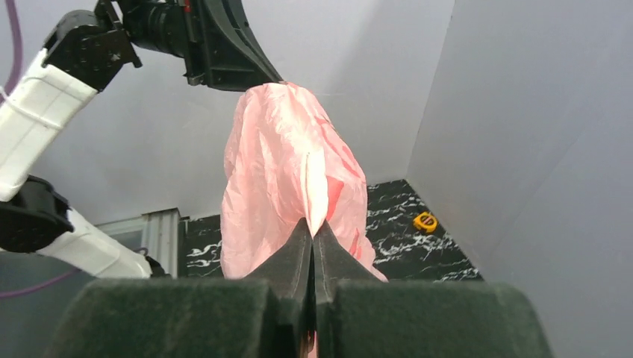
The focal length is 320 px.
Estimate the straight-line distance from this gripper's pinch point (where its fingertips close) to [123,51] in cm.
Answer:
33.9

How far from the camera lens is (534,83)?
0.609 meters

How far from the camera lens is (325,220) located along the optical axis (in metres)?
0.137

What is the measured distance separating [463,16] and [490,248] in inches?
21.89

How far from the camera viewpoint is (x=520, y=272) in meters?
0.705

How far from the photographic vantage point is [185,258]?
0.819 m

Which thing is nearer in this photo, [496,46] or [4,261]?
[496,46]

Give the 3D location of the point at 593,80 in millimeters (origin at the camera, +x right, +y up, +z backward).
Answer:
(445, 163, -515)

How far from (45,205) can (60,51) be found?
209mm

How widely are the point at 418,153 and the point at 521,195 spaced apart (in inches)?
14.76

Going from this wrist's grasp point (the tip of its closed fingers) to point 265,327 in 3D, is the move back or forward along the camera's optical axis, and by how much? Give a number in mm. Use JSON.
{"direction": "back", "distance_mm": 112}

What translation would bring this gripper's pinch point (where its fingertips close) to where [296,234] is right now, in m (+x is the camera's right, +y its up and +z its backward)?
(-0.006, 0.000, 0.029)

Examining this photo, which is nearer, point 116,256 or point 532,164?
point 116,256

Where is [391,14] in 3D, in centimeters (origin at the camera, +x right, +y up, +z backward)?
(17.2, 38.8, -74.3)

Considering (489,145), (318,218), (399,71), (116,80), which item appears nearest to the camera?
(318,218)

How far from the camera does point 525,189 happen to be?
0.663 m

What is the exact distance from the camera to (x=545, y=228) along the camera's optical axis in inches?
24.92

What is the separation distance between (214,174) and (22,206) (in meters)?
0.510

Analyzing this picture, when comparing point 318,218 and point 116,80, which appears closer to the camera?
point 318,218

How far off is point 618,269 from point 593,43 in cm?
36.6

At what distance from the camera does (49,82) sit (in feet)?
1.120

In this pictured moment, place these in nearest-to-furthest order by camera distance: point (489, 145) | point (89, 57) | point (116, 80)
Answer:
1. point (89, 57)
2. point (116, 80)
3. point (489, 145)

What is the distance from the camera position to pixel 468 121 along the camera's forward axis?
2.575 feet

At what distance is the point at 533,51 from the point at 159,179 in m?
0.893

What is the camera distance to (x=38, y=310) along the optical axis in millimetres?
693

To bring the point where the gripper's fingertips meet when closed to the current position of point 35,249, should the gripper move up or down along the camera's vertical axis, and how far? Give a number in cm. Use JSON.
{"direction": "down", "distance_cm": 7.0}

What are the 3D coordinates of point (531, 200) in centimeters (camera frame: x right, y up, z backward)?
(43.7, -3.6, -65.2)
